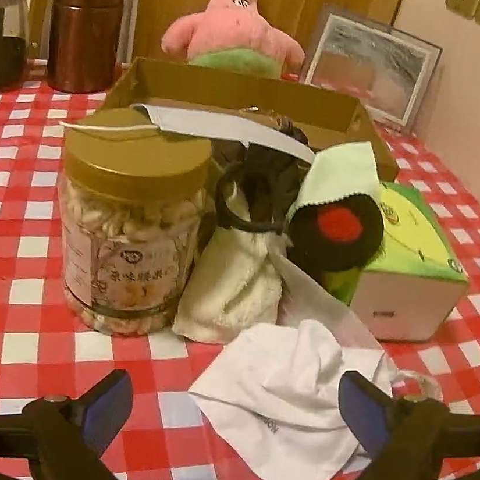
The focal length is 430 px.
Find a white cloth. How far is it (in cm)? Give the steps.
Pixel: (269, 393)
Endpoints: (238, 453), (343, 348)
Span in pixels = sqrt((343 - 238)^2 + (453 - 348)^2) = 148 px
Real span ≈ 9.4 cm
Distance from the camera = focal length * real span / span in pixels = 430 * 9.4 / 148 = 27.3 cm
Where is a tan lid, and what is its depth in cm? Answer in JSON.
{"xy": [143, 165], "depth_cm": 23.6}
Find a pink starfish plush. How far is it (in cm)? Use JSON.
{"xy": [230, 36], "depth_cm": 58.6}
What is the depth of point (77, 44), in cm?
54.1
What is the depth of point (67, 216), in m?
0.26
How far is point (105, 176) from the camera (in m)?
0.23
